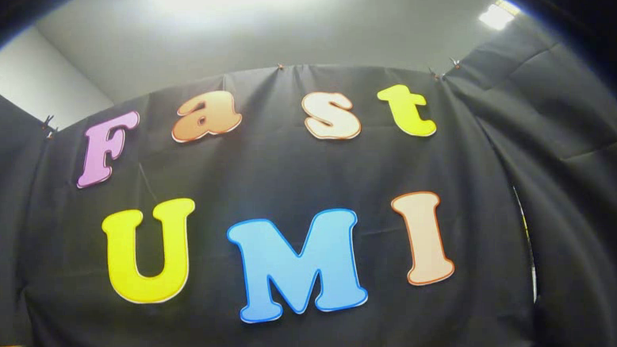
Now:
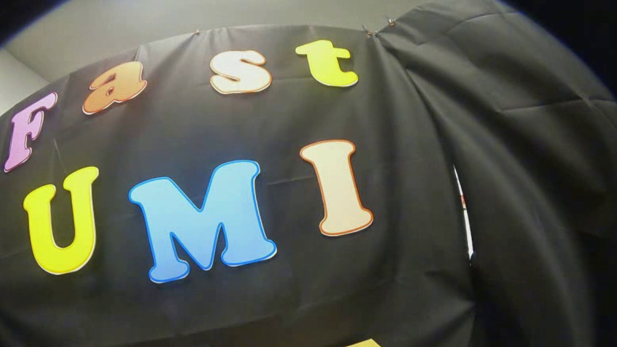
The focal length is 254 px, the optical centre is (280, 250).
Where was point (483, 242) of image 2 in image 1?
[546, 287]
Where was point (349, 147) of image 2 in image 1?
[434, 199]
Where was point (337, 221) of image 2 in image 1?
[423, 271]
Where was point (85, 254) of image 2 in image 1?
[174, 287]
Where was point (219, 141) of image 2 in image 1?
[316, 186]
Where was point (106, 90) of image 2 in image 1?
[197, 119]
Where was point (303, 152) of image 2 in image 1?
[394, 203]
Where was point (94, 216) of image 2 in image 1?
[188, 250]
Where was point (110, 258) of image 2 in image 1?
[199, 293]
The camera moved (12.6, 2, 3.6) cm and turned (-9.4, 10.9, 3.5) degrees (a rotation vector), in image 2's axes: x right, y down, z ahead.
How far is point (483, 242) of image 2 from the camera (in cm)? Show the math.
In image 1: (546, 287)
Lens distortion: too large to triangulate
Depth by eye ~ 56.4 cm
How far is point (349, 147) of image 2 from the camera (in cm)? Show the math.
In image 1: (434, 199)
Lens distortion: too large to triangulate
Depth by eye ~ 65.8 cm
